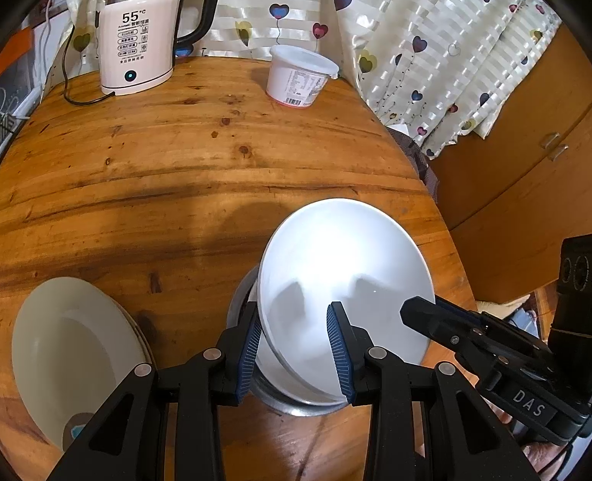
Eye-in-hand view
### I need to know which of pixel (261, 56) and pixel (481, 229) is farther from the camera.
pixel (481, 229)

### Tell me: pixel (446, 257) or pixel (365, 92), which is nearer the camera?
pixel (446, 257)

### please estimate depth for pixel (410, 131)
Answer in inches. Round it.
32

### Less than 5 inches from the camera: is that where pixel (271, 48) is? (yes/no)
No

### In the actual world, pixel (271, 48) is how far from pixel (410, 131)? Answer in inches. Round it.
30

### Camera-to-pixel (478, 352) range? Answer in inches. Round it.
3

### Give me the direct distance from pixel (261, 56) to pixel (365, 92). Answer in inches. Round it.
13

